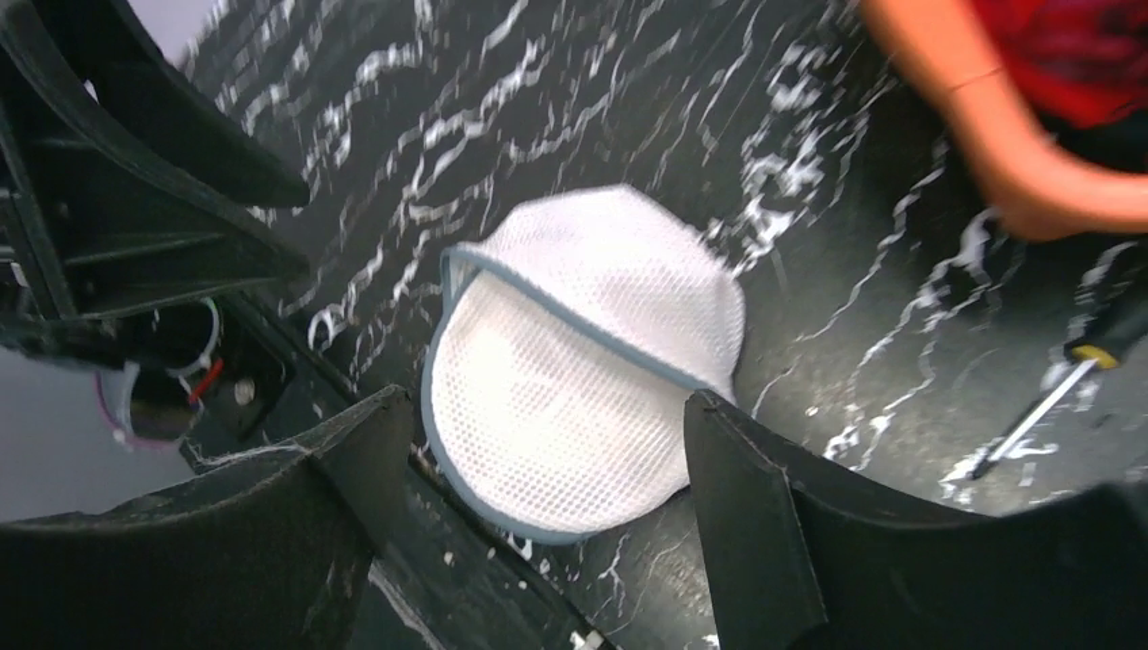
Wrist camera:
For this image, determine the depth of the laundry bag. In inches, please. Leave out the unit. 12.8
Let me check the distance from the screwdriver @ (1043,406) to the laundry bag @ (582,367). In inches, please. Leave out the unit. 8.7
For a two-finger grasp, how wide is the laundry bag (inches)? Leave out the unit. 6.4
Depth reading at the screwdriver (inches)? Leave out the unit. 10.6
